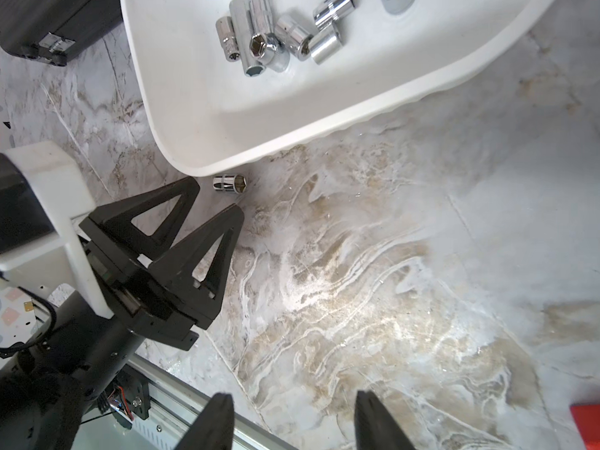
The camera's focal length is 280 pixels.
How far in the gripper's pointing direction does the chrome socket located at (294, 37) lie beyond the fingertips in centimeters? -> 17.4
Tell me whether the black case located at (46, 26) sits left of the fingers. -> Yes.
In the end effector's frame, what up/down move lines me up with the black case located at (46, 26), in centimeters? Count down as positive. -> -14.4
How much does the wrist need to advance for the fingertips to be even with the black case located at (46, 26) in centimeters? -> 28.2
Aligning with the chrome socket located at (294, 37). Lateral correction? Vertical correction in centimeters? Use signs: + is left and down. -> +0.3, -12.0
